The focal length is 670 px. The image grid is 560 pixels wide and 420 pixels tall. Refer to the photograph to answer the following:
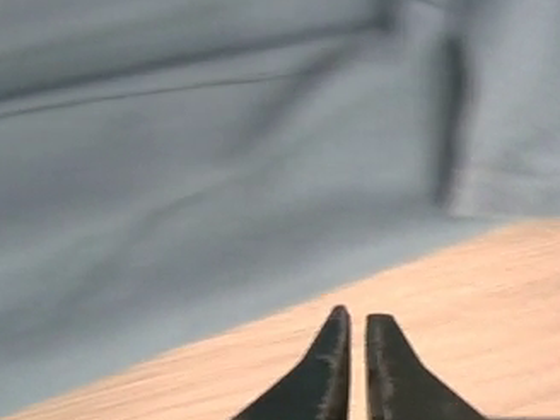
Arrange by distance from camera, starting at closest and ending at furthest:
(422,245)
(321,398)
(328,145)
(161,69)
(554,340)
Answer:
(321,398) → (161,69) → (328,145) → (422,245) → (554,340)

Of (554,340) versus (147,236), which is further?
(554,340)

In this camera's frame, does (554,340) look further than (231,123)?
Yes

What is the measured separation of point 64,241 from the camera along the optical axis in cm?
24.2

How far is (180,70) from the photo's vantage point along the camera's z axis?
0.753 feet

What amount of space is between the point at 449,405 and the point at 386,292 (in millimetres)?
192

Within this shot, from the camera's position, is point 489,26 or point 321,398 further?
point 489,26

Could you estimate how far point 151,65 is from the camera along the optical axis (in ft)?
0.747

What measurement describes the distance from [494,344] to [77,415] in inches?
7.11

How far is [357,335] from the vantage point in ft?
0.920

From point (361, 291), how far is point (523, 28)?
0.400 feet

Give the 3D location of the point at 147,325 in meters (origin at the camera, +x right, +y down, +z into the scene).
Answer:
(-0.049, 0.043, 0.258)

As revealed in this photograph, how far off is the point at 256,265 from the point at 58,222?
7.0 centimetres

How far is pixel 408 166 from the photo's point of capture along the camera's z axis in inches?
10.12

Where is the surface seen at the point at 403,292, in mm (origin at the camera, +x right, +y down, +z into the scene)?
(53, 35, 280)

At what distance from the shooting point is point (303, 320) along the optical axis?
0.899 feet

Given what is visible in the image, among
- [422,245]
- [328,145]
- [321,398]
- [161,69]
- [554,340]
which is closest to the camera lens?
[321,398]

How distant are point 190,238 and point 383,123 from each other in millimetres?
82

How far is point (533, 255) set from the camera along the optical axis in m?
0.288

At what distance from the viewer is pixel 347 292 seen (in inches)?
10.80

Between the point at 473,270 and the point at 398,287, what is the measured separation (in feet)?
0.116

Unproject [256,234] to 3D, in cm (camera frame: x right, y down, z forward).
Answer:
(-0.8, 0.9, 25.4)

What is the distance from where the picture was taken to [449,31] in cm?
24.2
